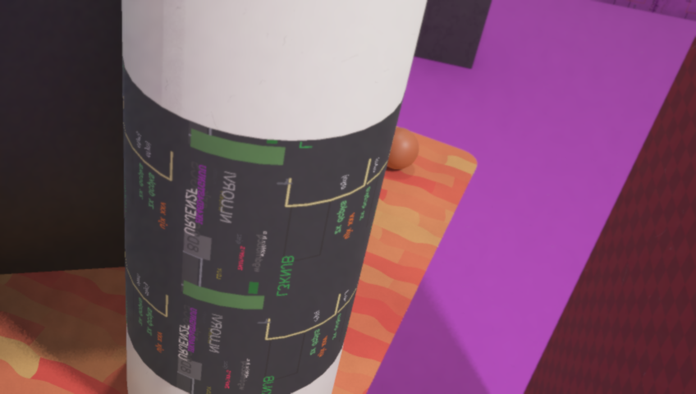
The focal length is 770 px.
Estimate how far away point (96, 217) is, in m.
0.35
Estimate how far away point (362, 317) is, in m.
0.38
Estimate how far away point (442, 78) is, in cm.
222.4
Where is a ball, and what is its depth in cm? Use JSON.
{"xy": [403, 149], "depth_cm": 46.4}
